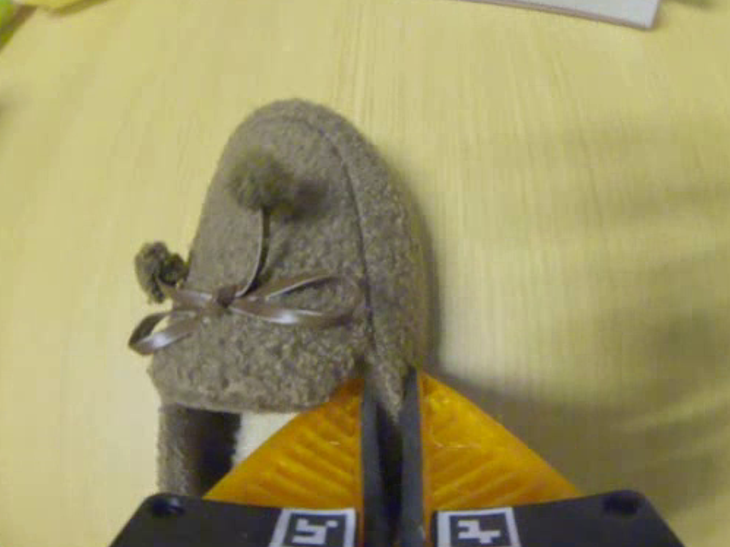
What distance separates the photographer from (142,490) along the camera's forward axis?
0.213 metres

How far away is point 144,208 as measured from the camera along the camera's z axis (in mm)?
255

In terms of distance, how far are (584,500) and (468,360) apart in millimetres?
121

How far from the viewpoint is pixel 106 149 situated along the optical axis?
276 millimetres

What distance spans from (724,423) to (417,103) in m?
0.237

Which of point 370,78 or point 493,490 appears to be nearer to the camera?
point 493,490

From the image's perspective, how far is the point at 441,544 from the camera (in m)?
0.071

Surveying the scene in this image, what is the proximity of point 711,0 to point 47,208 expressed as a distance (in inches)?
18.82

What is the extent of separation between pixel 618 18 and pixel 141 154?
30.1 cm

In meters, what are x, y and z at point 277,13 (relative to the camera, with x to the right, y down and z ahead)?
(-0.063, -0.195, 0.272)

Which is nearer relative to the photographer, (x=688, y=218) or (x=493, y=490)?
(x=493, y=490)

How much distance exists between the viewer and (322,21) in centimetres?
26.1

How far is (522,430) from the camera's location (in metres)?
0.183

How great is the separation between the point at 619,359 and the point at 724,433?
0.234 ft

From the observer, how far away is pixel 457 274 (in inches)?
8.14

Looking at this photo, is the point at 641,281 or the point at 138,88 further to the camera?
the point at 138,88

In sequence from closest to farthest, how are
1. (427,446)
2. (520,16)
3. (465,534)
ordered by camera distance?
(465,534) < (427,446) < (520,16)

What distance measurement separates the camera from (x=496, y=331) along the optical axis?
0.645 ft

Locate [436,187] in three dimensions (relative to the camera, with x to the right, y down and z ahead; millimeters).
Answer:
(33, -45, 219)

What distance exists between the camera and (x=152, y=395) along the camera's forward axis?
0.728ft

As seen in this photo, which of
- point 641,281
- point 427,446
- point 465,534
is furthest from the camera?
point 641,281

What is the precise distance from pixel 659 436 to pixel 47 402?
32.3 cm

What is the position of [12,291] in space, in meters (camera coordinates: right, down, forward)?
(-0.243, 0.027, 0.268)
